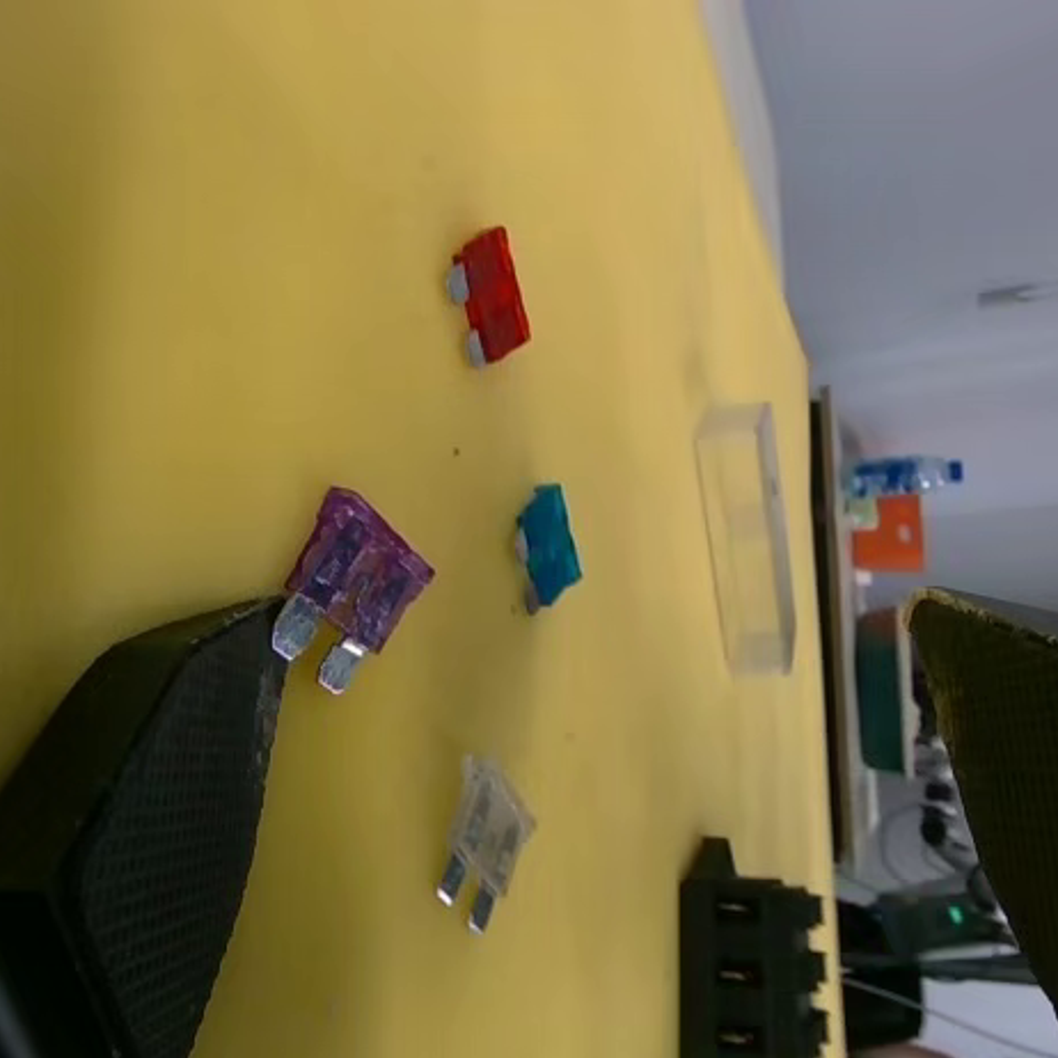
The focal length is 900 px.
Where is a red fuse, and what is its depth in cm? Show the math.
Pixel: (482, 275)
Edges: (472, 238), (501, 358)
Apparent size = √((501 - 472)² + (358 - 238)²) = 123 px
Physical size ≈ 2.0 cm
Distance = focal length · physical size / apparent size = 900 · 2.0 / 123 = 14.6 cm
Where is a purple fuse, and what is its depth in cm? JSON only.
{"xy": [356, 578], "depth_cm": 10.7}
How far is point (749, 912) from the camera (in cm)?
24.2
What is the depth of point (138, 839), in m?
0.062
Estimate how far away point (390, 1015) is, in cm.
10.9
